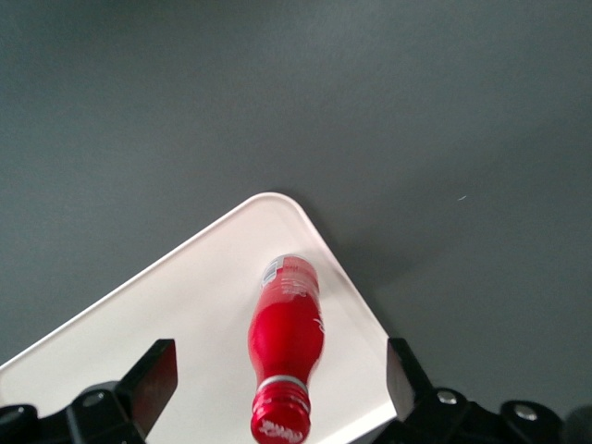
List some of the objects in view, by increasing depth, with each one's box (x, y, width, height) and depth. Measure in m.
red bottle: [249, 255, 75, 189], 0.213 m
white tray: [0, 193, 395, 251], 0.342 m

